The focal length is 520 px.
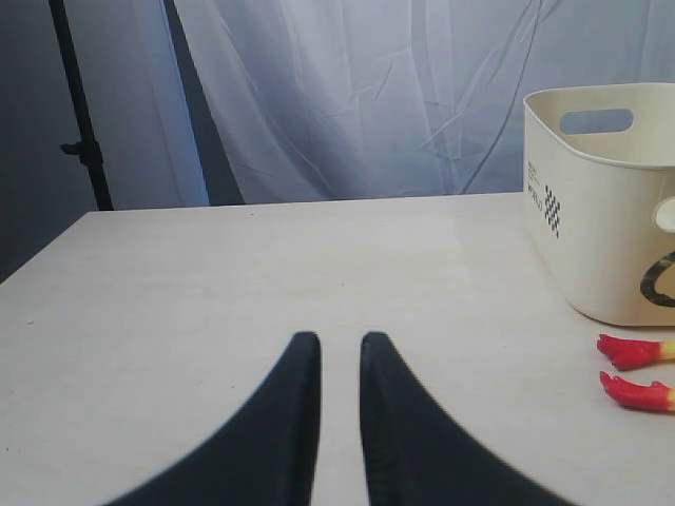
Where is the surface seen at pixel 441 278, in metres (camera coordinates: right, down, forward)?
(0.103, 0.048, 0.506)

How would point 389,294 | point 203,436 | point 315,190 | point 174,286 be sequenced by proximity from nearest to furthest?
point 203,436 < point 389,294 < point 174,286 < point 315,190

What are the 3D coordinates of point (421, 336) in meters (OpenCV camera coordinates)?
(0.071, 0.089, 0.432)

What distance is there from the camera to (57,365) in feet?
1.446

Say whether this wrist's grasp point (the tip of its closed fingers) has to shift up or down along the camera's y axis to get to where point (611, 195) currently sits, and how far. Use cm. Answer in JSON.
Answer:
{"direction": "up", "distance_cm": 5.6}

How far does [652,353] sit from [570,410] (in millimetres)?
83

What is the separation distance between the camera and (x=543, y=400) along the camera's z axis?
1.182 feet

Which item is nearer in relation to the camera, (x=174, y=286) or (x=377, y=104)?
(x=174, y=286)

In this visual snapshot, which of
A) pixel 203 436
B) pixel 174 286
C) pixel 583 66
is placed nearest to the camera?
pixel 203 436

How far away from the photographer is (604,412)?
34.6 cm

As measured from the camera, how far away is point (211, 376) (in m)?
0.411

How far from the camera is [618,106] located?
55.2 cm

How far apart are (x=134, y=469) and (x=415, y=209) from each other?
432 millimetres

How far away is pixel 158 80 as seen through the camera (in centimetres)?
96.8

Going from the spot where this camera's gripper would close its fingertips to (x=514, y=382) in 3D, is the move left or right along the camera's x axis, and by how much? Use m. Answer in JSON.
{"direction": "right", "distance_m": 0.127}

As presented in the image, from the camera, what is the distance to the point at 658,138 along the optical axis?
1.777ft

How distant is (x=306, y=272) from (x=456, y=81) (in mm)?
391

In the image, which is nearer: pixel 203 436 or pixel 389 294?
pixel 203 436

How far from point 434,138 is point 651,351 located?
491 millimetres

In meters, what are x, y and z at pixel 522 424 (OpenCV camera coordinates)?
(0.123, 0.128, 0.344)

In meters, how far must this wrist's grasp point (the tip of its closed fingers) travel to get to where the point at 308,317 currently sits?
0.354

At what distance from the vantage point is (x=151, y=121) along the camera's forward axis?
1.017m

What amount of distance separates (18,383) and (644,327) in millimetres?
505

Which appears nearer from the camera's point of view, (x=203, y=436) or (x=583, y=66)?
(x=203, y=436)

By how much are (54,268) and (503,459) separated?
51.7 cm

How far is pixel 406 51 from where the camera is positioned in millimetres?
744

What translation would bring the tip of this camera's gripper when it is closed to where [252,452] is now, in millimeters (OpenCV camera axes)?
(-13, -2, -49)
